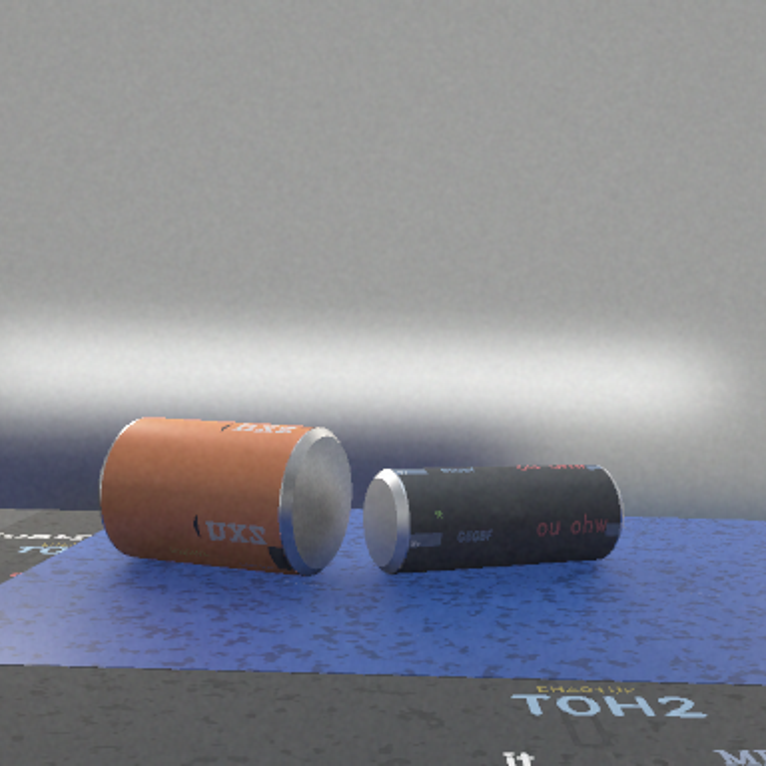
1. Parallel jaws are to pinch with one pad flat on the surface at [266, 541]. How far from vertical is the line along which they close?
64 deg
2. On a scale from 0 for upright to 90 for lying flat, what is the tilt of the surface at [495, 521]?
4 deg
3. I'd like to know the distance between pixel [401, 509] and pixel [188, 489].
10cm
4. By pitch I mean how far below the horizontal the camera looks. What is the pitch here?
2 deg
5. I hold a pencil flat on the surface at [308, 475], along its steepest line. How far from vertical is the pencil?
1 deg
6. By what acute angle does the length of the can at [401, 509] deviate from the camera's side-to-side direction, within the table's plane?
23 deg
